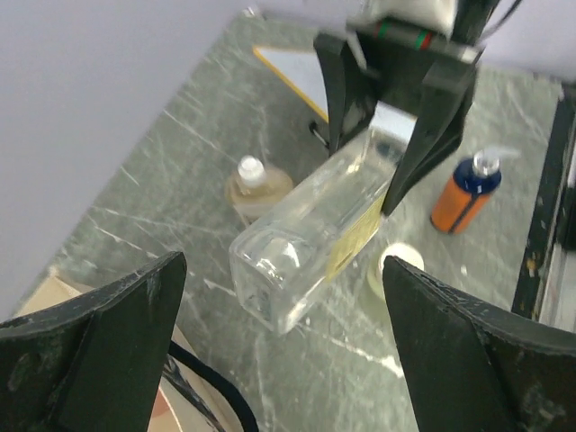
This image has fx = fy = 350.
### How far does the amber bottle at column 256, row 184 lie from the point of view of this shot?
17.1 inches

### How far does point column 112, row 318 lie from the point of view of this shot?
3.5 inches

### How far does point column 486, row 333 lie from the point of view of this shot?
2.9 inches

### How far does point column 178, row 388 lie from the point of view of this shot?
14.7 inches

### How far does point column 517, row 176 lie from the point of view of this shot?
22.7 inches

### How far does point column 387, row 223 lie from the point of view of this shot?
22.3 inches

### Please determine how far apart the amber bottle at column 256, row 184 and point column 178, row 388 are.
9.6 inches

